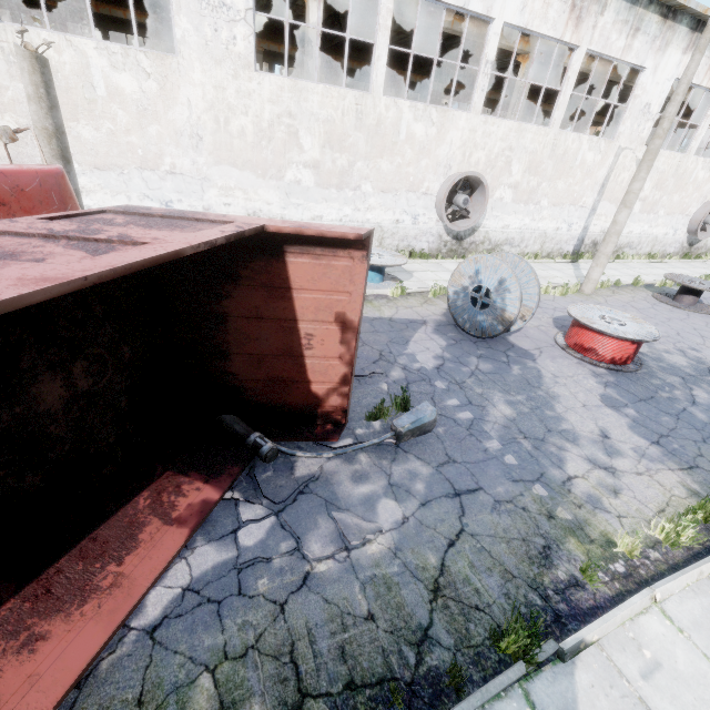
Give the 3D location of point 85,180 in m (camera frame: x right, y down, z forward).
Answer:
(-7.61, -4.94, 10.05)

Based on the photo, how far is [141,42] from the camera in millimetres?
66438

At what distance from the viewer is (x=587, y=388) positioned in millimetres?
7715

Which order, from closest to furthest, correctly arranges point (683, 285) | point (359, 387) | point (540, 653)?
point (540, 653)
point (359, 387)
point (683, 285)

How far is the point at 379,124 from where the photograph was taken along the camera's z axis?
39.8 ft

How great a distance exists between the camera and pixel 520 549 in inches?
170

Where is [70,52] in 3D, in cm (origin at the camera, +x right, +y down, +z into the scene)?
(-698, -742, 871)

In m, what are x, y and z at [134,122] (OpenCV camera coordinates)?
(-6.08, -6.42, 9.80)

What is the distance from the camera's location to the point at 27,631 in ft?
9.89

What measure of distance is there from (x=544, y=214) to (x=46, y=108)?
17976mm

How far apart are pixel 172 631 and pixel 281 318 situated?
336 cm

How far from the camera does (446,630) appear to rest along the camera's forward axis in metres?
3.49

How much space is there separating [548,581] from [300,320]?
167 inches

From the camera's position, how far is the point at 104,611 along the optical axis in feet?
10.5

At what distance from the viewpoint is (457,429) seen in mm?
6066

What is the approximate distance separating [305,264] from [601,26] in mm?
17311

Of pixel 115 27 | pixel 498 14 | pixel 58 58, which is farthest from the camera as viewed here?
pixel 115 27

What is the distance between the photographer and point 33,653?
2.90 meters

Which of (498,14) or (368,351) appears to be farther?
(498,14)

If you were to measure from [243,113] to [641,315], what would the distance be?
14.6 metres

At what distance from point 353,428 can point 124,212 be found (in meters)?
4.09

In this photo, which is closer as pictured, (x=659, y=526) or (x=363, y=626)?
(x=363, y=626)

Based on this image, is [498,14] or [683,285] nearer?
[498,14]
